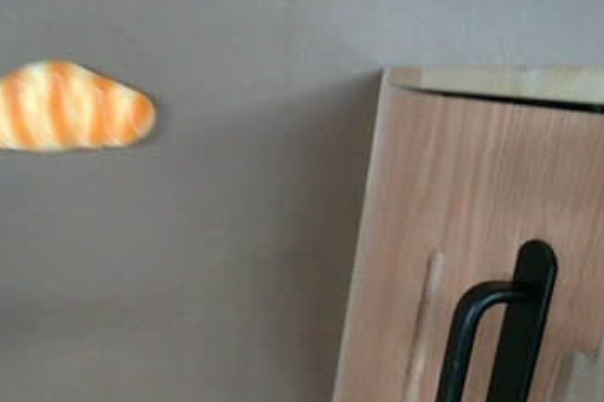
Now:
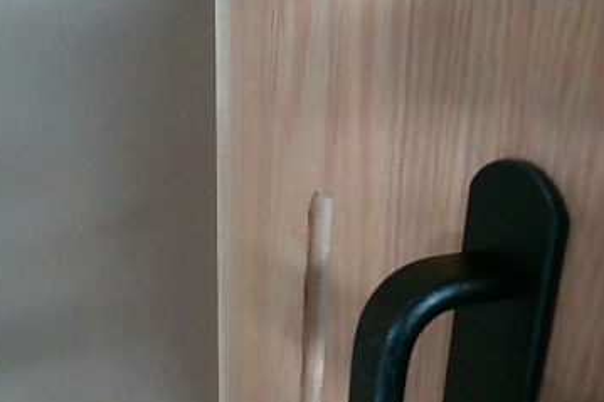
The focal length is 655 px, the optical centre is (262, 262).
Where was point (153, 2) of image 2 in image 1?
[336, 115]
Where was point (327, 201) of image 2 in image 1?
[440, 255]
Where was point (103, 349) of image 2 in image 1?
[260, 343]
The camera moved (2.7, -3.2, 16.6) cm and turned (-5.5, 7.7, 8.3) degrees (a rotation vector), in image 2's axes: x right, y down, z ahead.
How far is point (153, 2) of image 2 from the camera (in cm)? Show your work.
Same point in image 1: (336, 115)
Lens distortion: small
Without the rotation = (336, 115) rotated by (5.5, -7.7, -8.3) degrees = (222, 45)
Disparity in x = 222 - 153 = 69 px
Pixels from centre = 222 - 262 = -40 px
Depth = (focal length * move right - pixels from centre * move ahead) / disparity = (655 * 2.7 - (-40) * 16.6) / 69 = (1768.5 - (-664)) / 69 = 2432.5 / 69 = 35.3 cm
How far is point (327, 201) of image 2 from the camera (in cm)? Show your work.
Same point in image 1: (440, 255)
Lens distortion: small
Without the rotation = (440, 255) rotated by (5.5, -7.7, -8.3) degrees = (342, 174)
Disparity in y = 174 - 201 = -27 px
Pixels from centre = 174 - 262 = -88 px
Depth = (focal length * move down - pixels from centre * move ahead) / disparity = (655 * (-3.2) - (-88) * 16.6) / (-27) = (-2096 - (-1460.8)) / (-27) = -635.2 / (-27) = 23.5 cm
